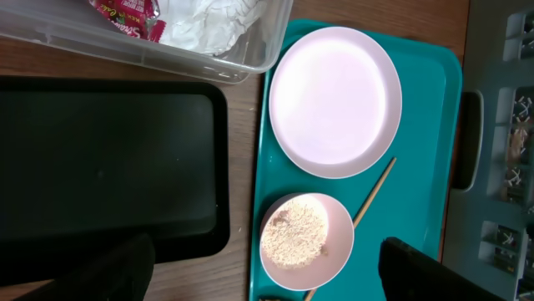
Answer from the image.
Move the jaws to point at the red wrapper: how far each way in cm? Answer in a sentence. You point straight at the red wrapper after moving 11.8 cm to the left and 7.7 cm up.
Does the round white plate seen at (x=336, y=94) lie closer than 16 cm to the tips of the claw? No
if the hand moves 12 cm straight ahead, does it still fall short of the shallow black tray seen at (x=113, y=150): Yes
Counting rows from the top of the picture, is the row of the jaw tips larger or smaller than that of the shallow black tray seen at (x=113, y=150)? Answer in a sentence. The row number is larger for the jaw tips.
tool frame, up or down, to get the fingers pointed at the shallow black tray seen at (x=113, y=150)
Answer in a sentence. To aim directly at the shallow black tray seen at (x=113, y=150), the end effector must shift, in its own frame, down.
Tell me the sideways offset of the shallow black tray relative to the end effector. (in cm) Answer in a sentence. Centering the tool tip on the shallow black tray calls for a sideways translation of 16.4 cm to the left.
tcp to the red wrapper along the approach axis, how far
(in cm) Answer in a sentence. To be level with the red wrapper, the gripper must still advance 19.3 cm.
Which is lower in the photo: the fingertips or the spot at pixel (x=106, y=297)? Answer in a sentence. In the photo, the spot at pixel (x=106, y=297) appears lower than the fingertips.
